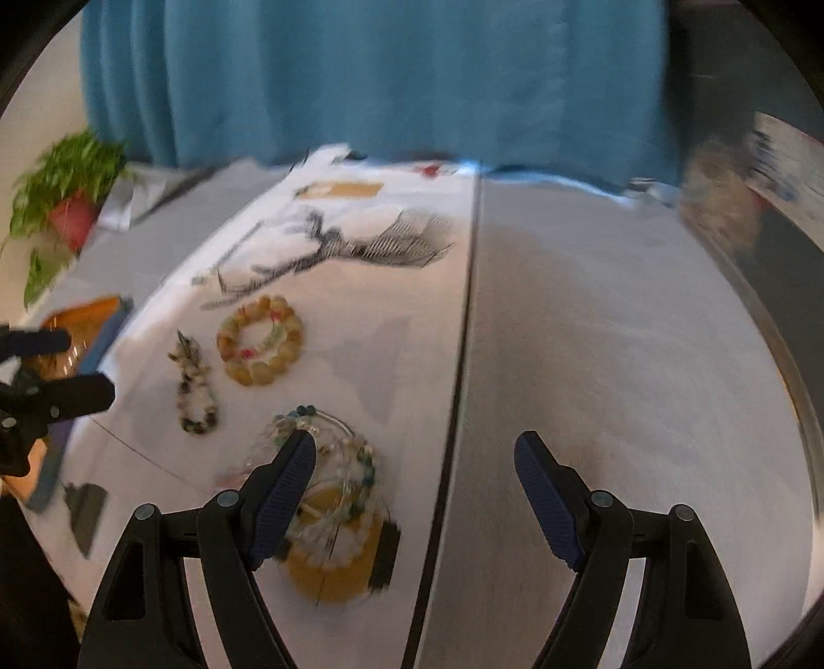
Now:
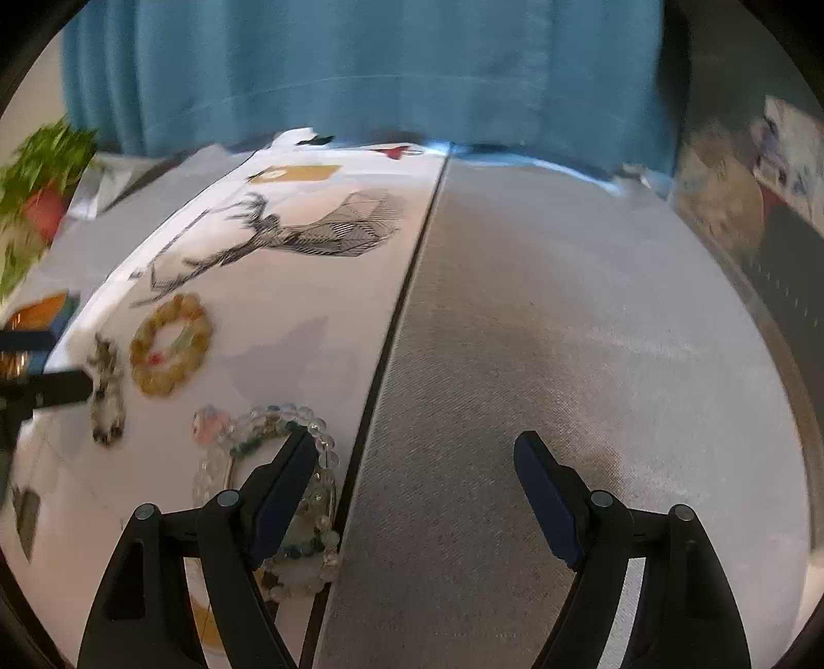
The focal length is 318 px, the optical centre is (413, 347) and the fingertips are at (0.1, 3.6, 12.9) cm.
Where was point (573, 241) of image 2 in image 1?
[594, 252]
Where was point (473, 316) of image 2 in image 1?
[525, 317]
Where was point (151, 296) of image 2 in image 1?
[224, 299]
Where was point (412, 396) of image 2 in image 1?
[487, 384]
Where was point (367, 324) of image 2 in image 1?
[445, 323]
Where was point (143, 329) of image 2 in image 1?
[227, 327]
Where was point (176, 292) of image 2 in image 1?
[256, 295]
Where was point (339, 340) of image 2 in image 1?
[423, 336]
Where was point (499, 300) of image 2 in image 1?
[542, 303]
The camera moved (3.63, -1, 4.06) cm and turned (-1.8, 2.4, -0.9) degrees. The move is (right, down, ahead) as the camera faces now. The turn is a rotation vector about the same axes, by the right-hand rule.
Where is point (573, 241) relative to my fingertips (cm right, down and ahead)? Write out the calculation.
Match in image 1: (594, 252)
Lens distortion: too large to triangulate
Depth ≈ 23.6 cm
Right of the camera ≈ 13.7 cm
Down from the camera ≈ -9.1 cm
Offset = (right, down, depth) - fingertips = (13.7, -9.1, 23.6) - (0.1, 3.6, 12.9) = (13.6, -12.7, 10.7) cm
Would the fingertips close on that exact spot? no
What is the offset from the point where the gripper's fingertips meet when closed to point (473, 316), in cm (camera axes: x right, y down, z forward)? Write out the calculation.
Match in image 1: (525, 317)
Lens distortion: too large to triangulate
Depth ≈ 17.3 cm
Right of the camera = (x - centre x) · depth / focal length = (473 - 413) · 17.3 / 318 = 3.3 cm
Down from the camera = (y - centre y) · depth / focal length = (316 - 347) · 17.3 / 318 = -1.7 cm
Offset = (right, down, depth) - fingertips = (3.3, -1.7, 17.3) - (0.1, 3.6, 12.9) = (3.2, -5.3, 4.4) cm
Would the fingertips close on that exact spot? no
